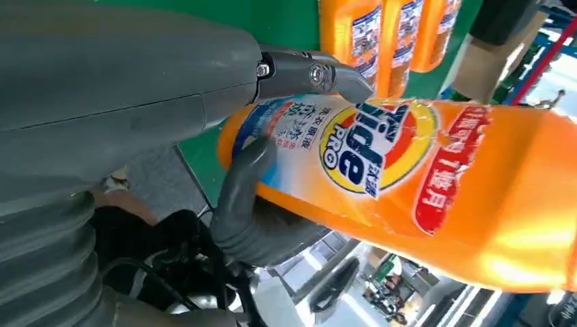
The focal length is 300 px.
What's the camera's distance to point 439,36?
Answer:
18.3 inches
